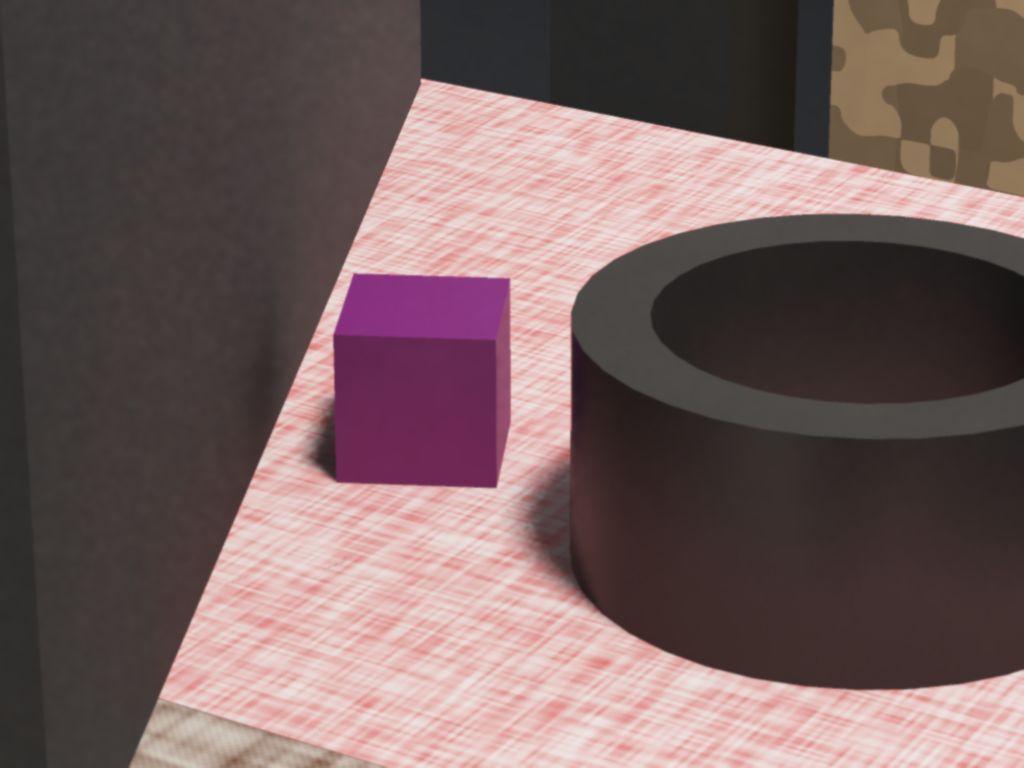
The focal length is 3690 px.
Question: Need depth of the surface at (x=754, y=160) from the camera. Report lengths in centimeters. Write numbers in words.
Answer: Eighty-eight centimetres.

Question: Need depth of the cube located at (x=422, y=380) from the camera. Report lengths in centimeters. Write numbers in words.
Answer: Seventy-one centimetres.

Question: Need depth of the surface at (x=200, y=517) from the camera. Report lengths in centimeters. Write numbers in words.
Answer: Sixty-seven centimetres.

Question: Need depth of the surface at (x=448, y=239) from the camera. Report lengths in centimeters. Write numbers in words.
Answer: Eighty-three centimetres.

